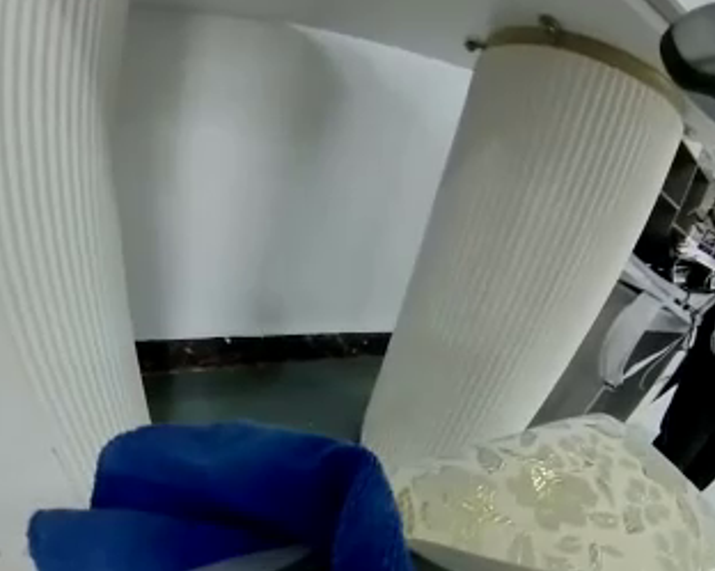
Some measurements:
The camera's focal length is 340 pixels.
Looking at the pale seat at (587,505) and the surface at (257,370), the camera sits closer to the pale seat at (587,505).
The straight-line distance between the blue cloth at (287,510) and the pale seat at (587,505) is 5.8 inches.
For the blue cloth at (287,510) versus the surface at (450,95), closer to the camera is the blue cloth at (287,510).
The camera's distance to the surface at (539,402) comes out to 19.2 inches.
